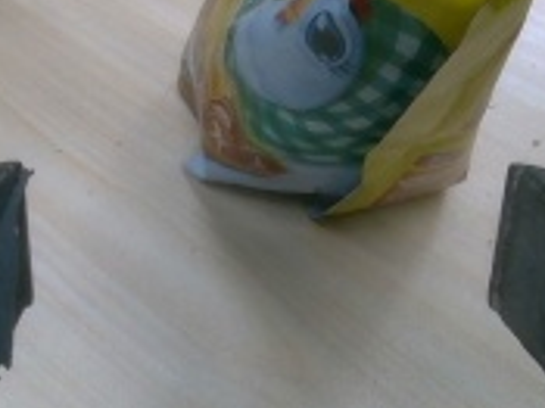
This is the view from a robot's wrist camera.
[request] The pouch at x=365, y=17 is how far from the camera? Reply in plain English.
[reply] Relative to the camera, the pouch at x=365, y=17 sits at a depth of 10.8 cm.
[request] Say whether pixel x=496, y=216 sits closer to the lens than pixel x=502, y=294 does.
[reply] no
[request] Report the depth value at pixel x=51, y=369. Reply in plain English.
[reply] From the look of it, pixel x=51, y=369 is 15.6 cm from the camera.
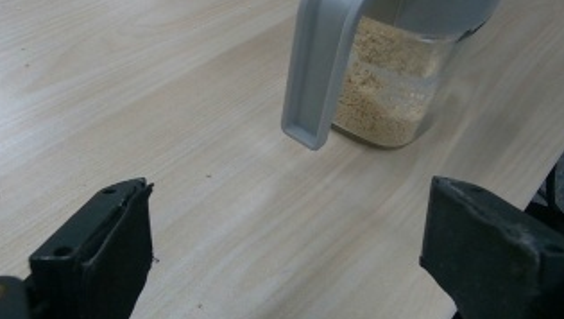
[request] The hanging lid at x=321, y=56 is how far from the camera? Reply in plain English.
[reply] Relative to the camera, the hanging lid at x=321, y=56 sits at a depth of 15.2 cm.
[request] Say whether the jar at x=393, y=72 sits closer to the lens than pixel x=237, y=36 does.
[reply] yes
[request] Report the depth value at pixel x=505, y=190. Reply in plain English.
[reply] From the look of it, pixel x=505, y=190 is 20.1 cm from the camera.
